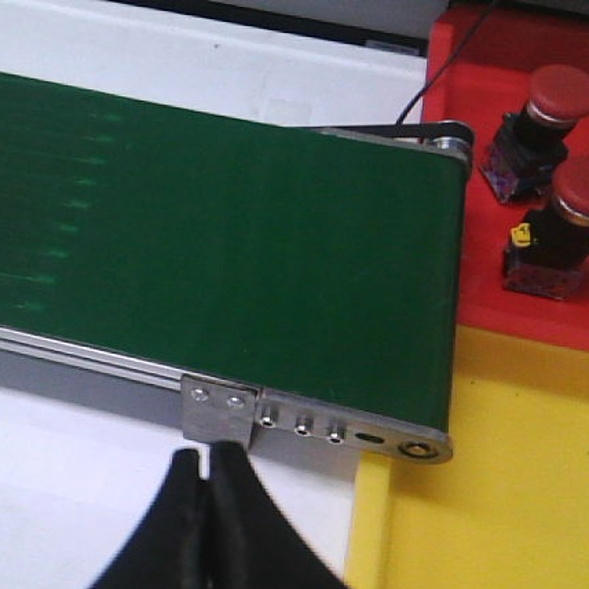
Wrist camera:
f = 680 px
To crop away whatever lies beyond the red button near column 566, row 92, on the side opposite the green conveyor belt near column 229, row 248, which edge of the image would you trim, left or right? right
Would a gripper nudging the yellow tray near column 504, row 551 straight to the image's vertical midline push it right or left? left
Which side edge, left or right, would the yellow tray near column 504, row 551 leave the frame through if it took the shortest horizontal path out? right
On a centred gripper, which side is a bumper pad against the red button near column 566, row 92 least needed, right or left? left
